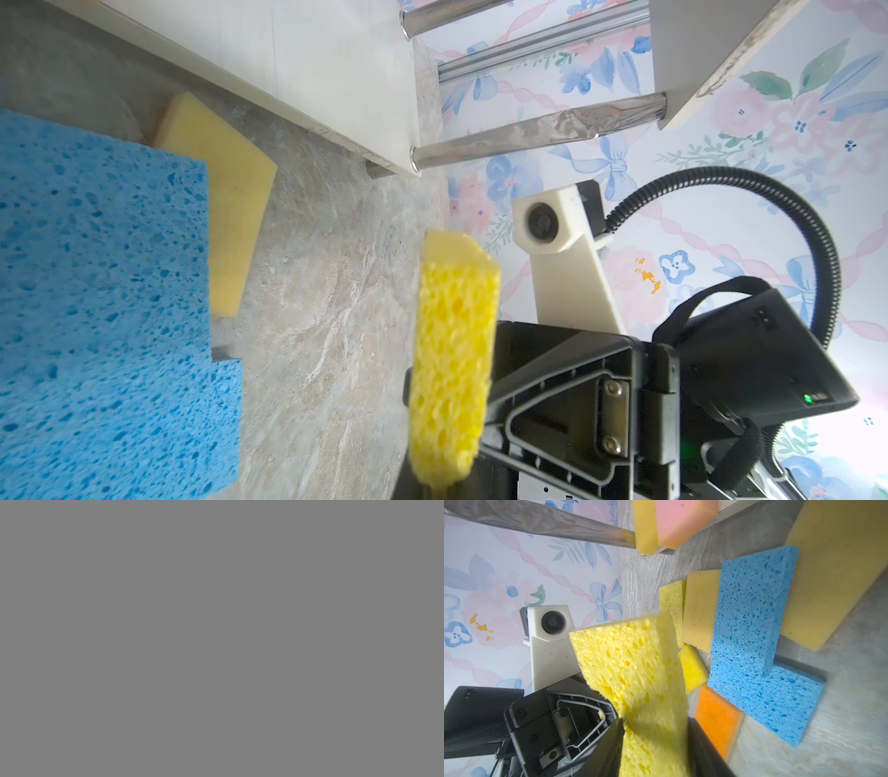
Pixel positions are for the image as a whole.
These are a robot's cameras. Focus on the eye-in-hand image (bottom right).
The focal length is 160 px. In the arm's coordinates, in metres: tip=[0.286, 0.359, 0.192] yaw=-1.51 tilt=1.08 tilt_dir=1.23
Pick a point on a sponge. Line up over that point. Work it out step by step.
Sponge: pixel (631, 663)
Going straight down, the gripper lands at: (775, 676)
Offset right in the picture ≈ 0.004 m
Offset up in the picture ≈ 0.040 m
Picture right, in the arm's axes = (cos(yaw), sin(yaw)) = (cos(-1.51), sin(-1.51)) = (0.061, -0.998)
Picture up, in the arm's axes = (-sin(yaw), cos(yaw)) = (0.998, 0.061)
Move = offset right × picture right + offset up × picture up = 0.004 × (0.061, -0.998) + 0.040 × (0.998, 0.061) = (0.040, -0.002) m
Target = tip + move = (0.286, 0.359) + (0.040, -0.002) = (0.326, 0.357) m
Distance to move = √(0.040² + (-0.002)²) = 0.040 m
Already lined up (within 0.02 m)? 0.040 ≥ 0.02, so no
